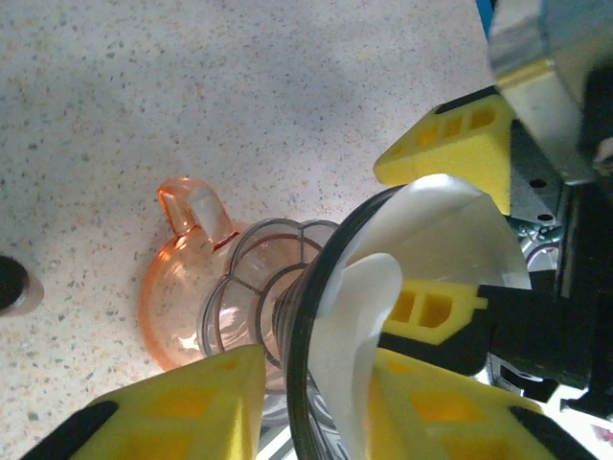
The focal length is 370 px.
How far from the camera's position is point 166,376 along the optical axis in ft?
0.238

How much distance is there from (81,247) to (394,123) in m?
0.294

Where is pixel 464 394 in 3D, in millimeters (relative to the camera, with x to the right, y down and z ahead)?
(29, 30, 68)

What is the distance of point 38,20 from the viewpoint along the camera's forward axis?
200 millimetres

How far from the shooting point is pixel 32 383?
0.186 meters

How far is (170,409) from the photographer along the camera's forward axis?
0.229 feet

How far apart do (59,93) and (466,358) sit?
9.21 inches

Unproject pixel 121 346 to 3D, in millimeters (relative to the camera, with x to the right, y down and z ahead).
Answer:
(-106, 67, 212)

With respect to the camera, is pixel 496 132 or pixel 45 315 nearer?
pixel 496 132

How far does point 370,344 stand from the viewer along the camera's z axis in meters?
0.077

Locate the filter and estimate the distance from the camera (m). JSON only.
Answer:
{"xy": [450, 231], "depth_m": 0.125}

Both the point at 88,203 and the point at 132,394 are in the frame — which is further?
the point at 88,203

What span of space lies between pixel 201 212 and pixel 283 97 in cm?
15.6

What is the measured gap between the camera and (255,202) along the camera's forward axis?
27.1 centimetres

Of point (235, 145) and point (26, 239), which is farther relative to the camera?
point (235, 145)

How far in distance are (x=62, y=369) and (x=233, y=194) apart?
142 millimetres

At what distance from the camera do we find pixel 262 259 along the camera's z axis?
0.543 ft

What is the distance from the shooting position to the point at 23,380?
0.184m
